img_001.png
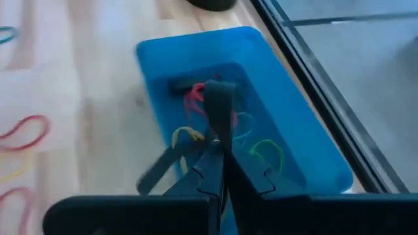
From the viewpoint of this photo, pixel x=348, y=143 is 325 millimeters away.
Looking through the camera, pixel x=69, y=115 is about 274 millimeters away.
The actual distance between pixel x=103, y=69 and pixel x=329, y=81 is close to 1797 millimeters.
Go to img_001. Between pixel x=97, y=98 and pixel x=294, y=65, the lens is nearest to pixel x=97, y=98.
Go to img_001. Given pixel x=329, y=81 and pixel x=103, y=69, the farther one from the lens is pixel x=329, y=81.
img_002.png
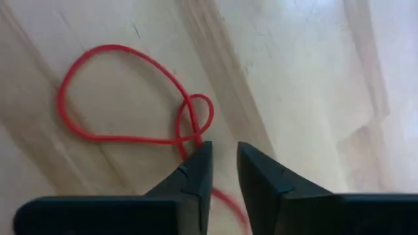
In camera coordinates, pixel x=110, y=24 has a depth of 85 millimeters.
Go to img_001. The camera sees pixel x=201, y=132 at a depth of 296 millimeters.
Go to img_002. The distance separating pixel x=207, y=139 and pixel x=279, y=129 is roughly 43 millimeters.
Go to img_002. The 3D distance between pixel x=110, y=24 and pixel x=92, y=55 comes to 14 millimeters.
